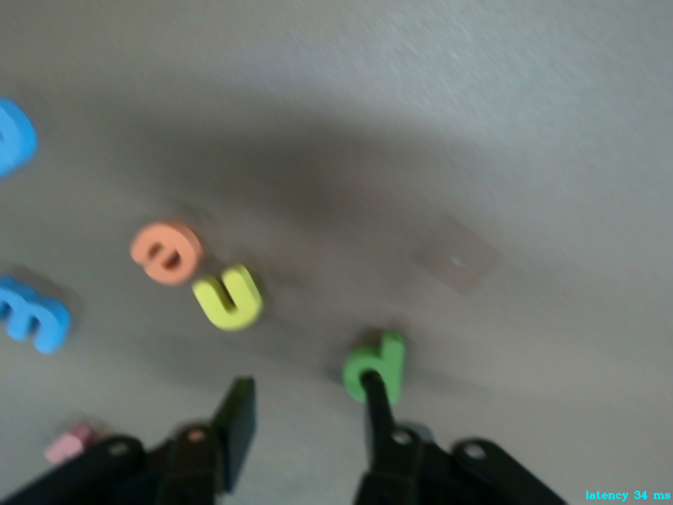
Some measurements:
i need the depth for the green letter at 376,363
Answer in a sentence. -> The green letter at 376,363 is at a depth of 172mm.
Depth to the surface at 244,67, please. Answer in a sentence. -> From where the picture was taken, the surface at 244,67 is about 147mm away.
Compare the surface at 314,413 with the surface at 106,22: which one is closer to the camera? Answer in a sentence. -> Of the two, the surface at 314,413 and the surface at 106,22, the one nearest the camera is the surface at 106,22.
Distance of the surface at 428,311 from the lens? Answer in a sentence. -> In camera coordinates, the surface at 428,311 has a depth of 171mm.
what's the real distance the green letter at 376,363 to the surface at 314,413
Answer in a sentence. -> Measured in 3D, the distance from the green letter at 376,363 to the surface at 314,413 is 45mm.
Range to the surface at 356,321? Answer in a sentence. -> The surface at 356,321 is at a depth of 176mm.
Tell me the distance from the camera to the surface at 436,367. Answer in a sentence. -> Looking through the camera, the surface at 436,367 is about 180mm away.
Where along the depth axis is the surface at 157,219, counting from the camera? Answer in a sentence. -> Judging by eye, the surface at 157,219 is 169mm from the camera.
